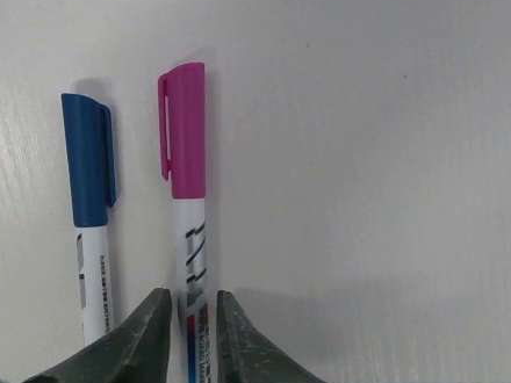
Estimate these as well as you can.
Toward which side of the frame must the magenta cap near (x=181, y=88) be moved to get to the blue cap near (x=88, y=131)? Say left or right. Left.
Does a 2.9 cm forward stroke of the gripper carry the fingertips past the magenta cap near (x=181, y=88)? No.
